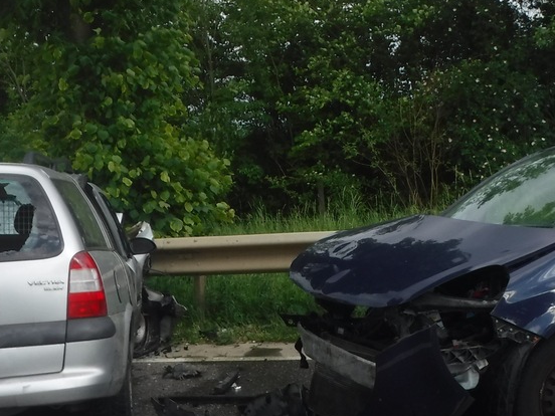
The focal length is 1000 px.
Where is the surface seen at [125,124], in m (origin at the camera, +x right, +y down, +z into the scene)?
(-1.74, -0.96, 11.54)

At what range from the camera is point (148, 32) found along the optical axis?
11.9 meters

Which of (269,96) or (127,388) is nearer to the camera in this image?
(127,388)

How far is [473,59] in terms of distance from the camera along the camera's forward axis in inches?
771

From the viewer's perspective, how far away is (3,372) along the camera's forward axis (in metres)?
4.51

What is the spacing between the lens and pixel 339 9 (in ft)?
72.6

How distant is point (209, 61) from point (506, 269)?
63.6ft

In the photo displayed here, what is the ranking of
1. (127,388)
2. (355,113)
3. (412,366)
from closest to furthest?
(412,366), (127,388), (355,113)

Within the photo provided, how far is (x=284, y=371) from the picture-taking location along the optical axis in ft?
22.7

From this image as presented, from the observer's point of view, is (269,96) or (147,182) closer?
(147,182)

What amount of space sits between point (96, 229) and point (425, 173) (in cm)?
1453

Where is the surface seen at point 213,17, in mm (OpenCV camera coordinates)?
(-1493, -4468, 23648)

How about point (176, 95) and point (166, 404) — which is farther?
point (176, 95)

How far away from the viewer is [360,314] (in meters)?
5.50

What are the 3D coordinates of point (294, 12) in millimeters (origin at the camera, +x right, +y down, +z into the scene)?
(368, -4282, 22030)

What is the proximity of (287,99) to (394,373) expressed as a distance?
18176 mm

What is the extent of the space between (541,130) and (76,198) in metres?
14.8

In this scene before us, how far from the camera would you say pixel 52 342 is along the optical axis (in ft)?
15.0

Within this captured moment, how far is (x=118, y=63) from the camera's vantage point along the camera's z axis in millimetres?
11974

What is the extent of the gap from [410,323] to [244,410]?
122 cm

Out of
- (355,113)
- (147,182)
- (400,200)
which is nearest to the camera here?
(147,182)

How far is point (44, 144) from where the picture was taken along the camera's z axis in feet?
40.3

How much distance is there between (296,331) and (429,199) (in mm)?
10843
